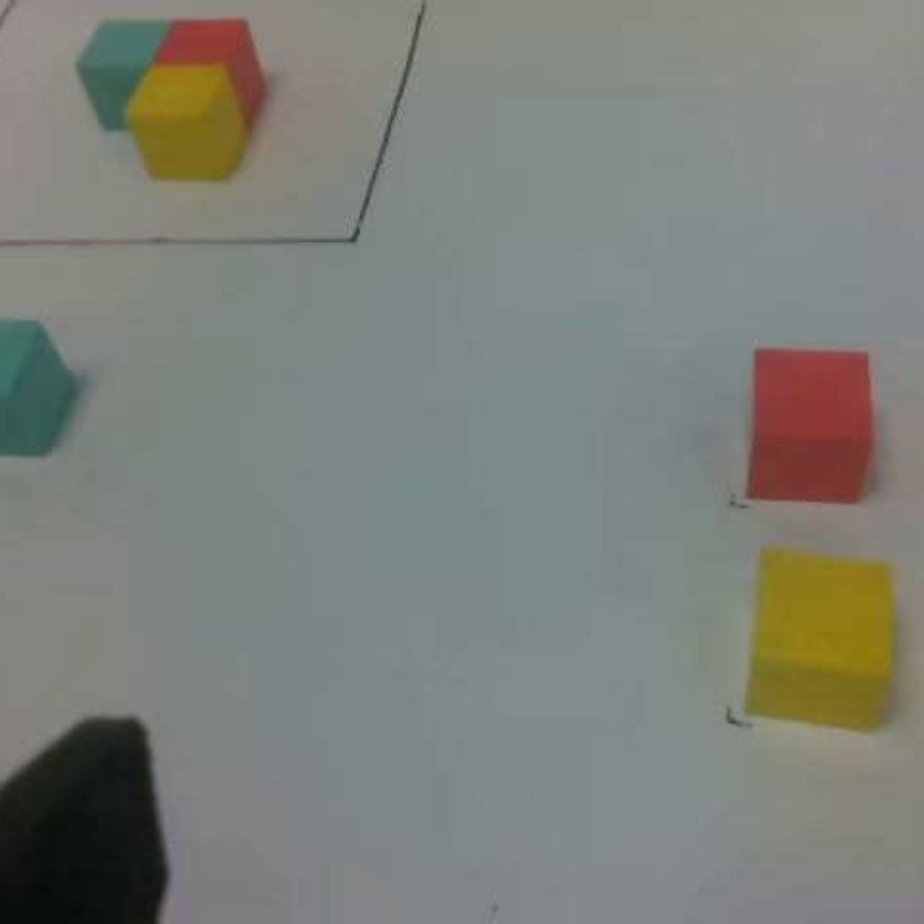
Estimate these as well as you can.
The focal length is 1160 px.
To find the template seen at x=172, y=87 in the image after spotting the yellow cube seen at x=821, y=638, should I look left or right? Answer in JSON. -> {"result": "left"}
Which side of centre, left or right, is the only one the yellow cube seen at x=821, y=638 is present in? Answer in JSON. -> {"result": "right"}
Shifting the gripper to the camera's right: is that moving closer to the template seen at x=172, y=87? Answer in JSON. -> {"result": "no"}
Which has less clearance from the photo's bottom edge, the template seen at x=172, y=87 or the yellow cube seen at x=821, y=638? Answer in JSON. -> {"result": "the yellow cube"}
